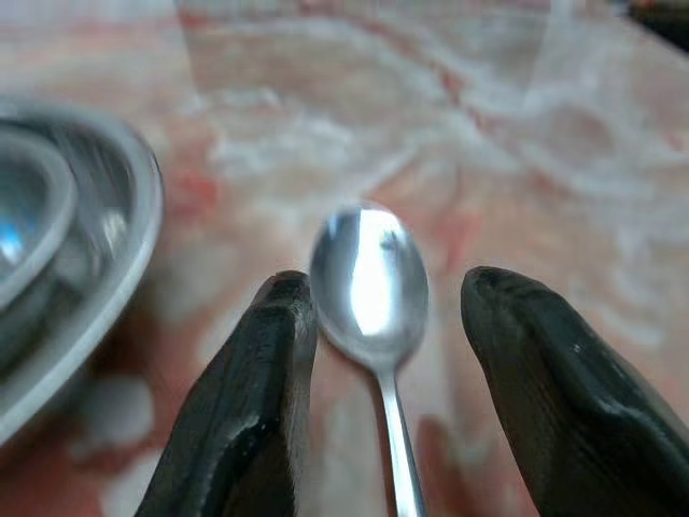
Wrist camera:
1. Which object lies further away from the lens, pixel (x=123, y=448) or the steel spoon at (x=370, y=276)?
the steel spoon at (x=370, y=276)
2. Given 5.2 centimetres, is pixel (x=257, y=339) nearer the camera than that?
no
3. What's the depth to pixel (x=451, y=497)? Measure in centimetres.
10.3 centimetres
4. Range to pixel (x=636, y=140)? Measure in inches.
9.0 inches
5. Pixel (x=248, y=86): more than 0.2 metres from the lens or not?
yes
